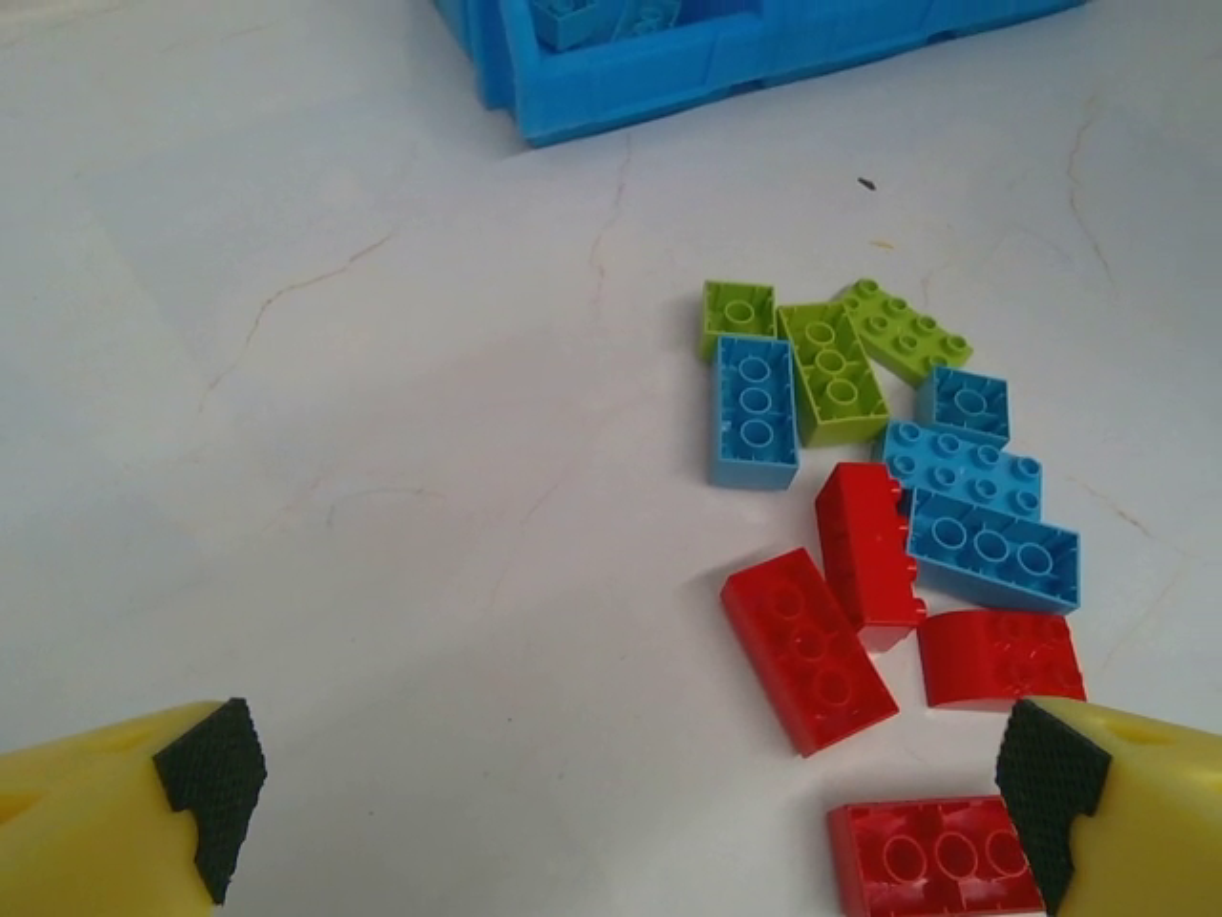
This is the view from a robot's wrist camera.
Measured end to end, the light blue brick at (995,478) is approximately 6.6 cm.
